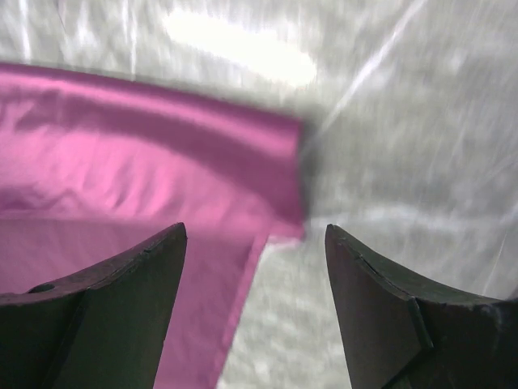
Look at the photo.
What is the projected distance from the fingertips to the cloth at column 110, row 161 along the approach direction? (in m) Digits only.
0.111

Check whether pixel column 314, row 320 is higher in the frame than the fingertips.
no

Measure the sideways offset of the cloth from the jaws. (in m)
left: 0.128

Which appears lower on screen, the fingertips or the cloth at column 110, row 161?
the fingertips

